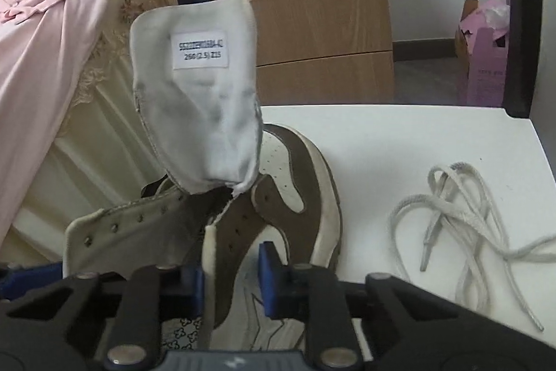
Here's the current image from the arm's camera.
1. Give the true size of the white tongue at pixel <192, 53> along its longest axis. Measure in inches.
3.6 in
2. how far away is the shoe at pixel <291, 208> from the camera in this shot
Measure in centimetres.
20.2 cm
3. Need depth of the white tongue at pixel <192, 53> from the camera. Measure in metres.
0.168 m
